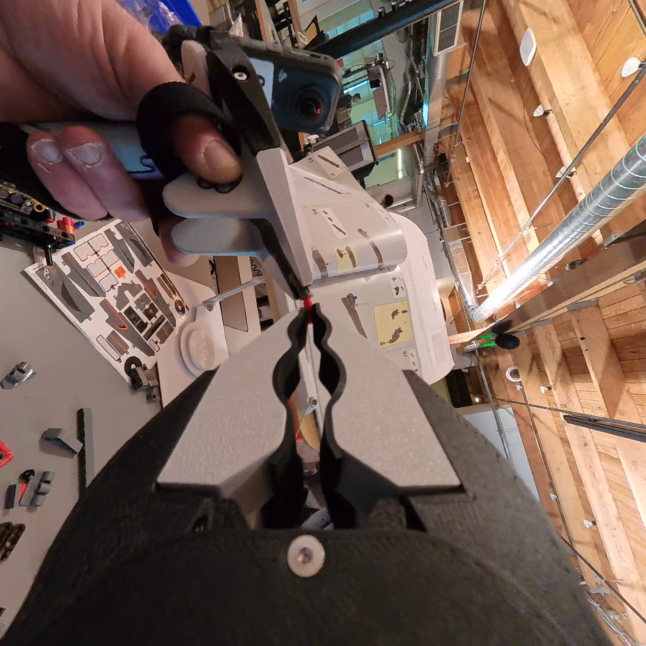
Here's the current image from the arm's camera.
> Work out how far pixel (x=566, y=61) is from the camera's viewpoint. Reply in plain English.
I'd estimate 132.7 inches.
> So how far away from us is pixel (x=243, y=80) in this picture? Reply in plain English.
Pixel (x=243, y=80) sits about 5.9 inches away.
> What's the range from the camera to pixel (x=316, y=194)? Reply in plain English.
I'd say 17.7 inches.
